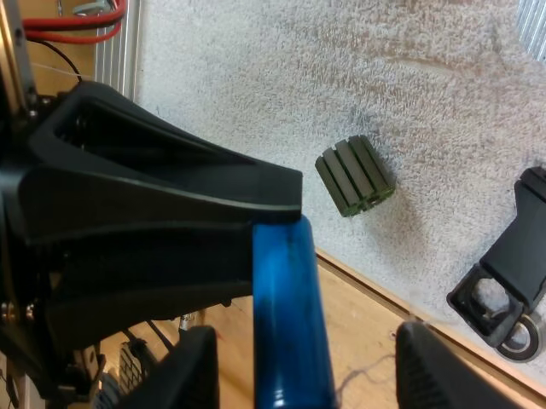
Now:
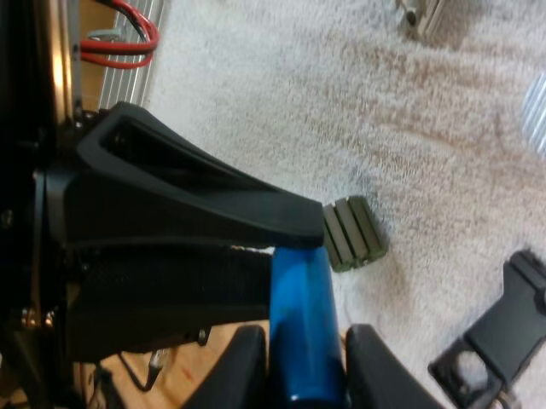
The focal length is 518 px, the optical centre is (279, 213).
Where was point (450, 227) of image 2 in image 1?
[456, 155]
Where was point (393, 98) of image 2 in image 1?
[384, 27]
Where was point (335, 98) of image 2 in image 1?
[325, 37]
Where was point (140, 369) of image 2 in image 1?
[172, 335]
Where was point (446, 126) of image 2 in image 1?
[442, 49]
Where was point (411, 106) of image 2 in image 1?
[404, 33]
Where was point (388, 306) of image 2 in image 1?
[402, 243]
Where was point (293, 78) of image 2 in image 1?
[280, 23]
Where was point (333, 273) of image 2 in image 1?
[344, 219]
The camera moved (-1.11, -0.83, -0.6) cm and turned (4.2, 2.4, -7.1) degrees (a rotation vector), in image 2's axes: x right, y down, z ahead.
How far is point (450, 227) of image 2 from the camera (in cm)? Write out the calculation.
In image 1: (456, 155)
Lens distortion: small
With the camera's turn undone = (456, 155) rotated by (-4.2, -2.4, 7.1) degrees = (435, 214)
Disparity in x = 435 − 450 = -15 px
Pixels from centre = 435 − 279 = 156 px
Depth = (focal length × move right − pixels from centre × move ahead) / disparity = (518 × (-1.11) − 156 × (-0.6)) / (-15) = (-574.98 − (-93.6)) / (-15) = -481.38 / (-15) = 32.1 cm
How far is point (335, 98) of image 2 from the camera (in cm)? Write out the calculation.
In image 1: (325, 37)
Lens distortion: small
With the camera's turn undone = (325, 37) rotated by (-4.2, -2.4, 7.1) degrees = (321, 84)
Disparity in x = 321 − 335 = -14 px
Pixels from centre = 321 − 279 = 42 px
Depth = (focal length × move right − pixels from centre × move ahead) / disparity = (518 × (-1.11) − 42 × (-0.6)) / (-14) = (-574.98 − (-25.2)) / (-14) = -549.78 / (-14) = 39.3 cm
